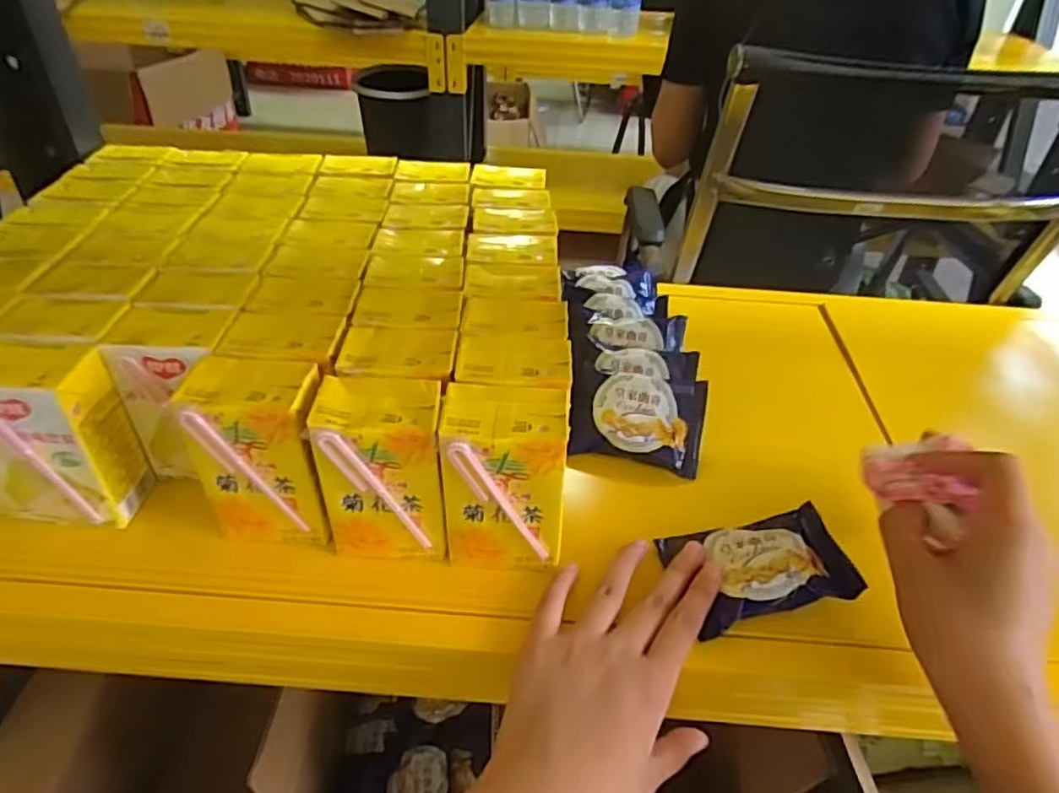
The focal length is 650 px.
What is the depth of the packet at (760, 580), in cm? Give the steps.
Opposite edges: (662, 567), (823, 521)
Actual size ~ 9.3 cm
Size in pixels = sqrt((823 - 662)**2 + (567 - 521)**2) = 167 px
Distance = focal length * actual size / size in pixels = 650 * 9.3 / 167 = 36.2 cm
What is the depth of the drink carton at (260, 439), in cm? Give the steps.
Opposite edges: (250, 358), (250, 538)
Actual size ~ 10.1 cm
Size in pixels = 538 - 358 = 180 px
Distance = focal length * actual size / size in pixels = 650 * 10.1 / 180 = 36.5 cm
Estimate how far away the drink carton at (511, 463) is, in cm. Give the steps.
Opposite edges: (503, 386), (503, 565)
Actual size ~ 9.8 cm
Size in pixels = 565 - 386 = 179 px
Distance = focal length * actual size / size in pixels = 650 * 9.8 / 179 = 35.6 cm
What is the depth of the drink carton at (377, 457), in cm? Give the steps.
Opposite edges: (375, 377), (377, 557)
Actual size ~ 10.0 cm
Size in pixels = sqrt((377 - 375)**2 + (557 - 377)**2) = 180 px
Distance = focal length * actual size / size in pixels = 650 * 10.0 / 180 = 36.1 cm
